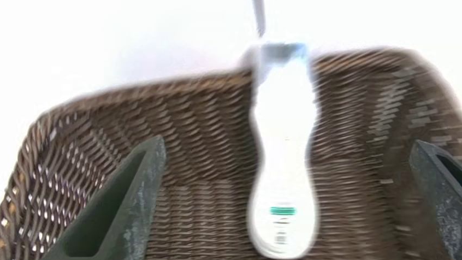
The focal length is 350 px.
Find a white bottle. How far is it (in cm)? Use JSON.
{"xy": [282, 179], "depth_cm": 23.7}
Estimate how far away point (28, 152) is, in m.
0.25
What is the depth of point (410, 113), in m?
0.25
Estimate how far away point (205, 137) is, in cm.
29.8
